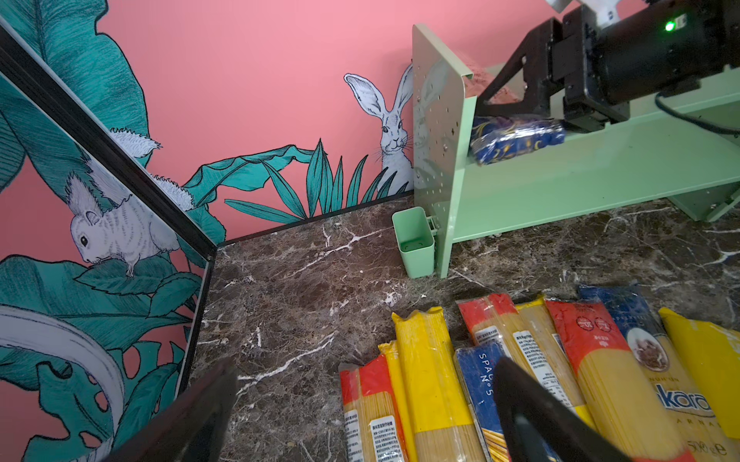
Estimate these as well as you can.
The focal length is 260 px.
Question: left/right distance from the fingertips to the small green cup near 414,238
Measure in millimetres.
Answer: Right: 110 mm

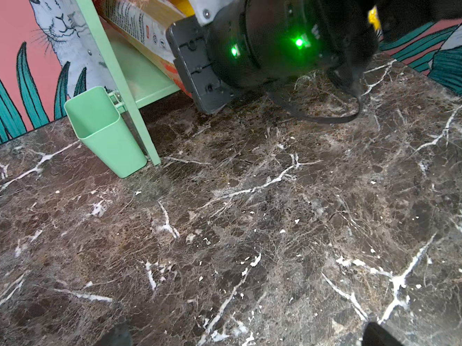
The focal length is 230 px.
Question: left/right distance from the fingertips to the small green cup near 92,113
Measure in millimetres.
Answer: Left: 230 mm

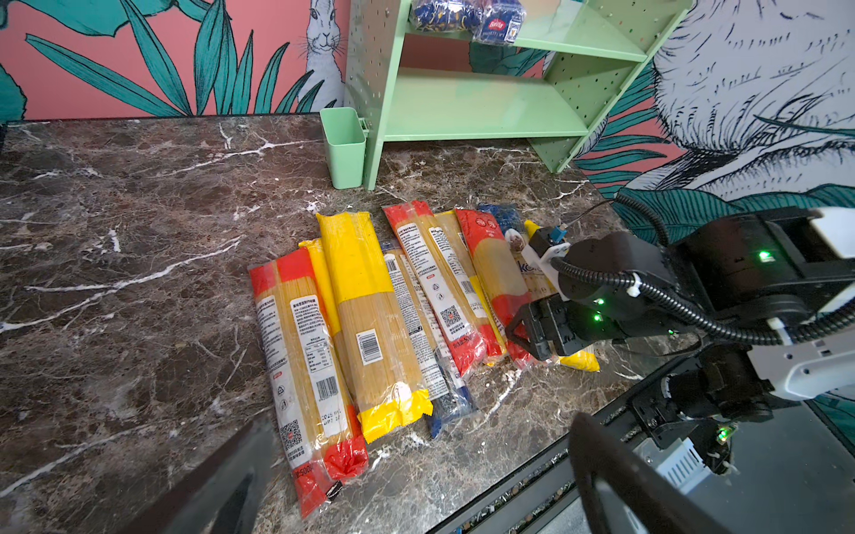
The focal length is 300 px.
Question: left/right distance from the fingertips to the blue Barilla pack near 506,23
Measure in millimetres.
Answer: Right: 113 mm

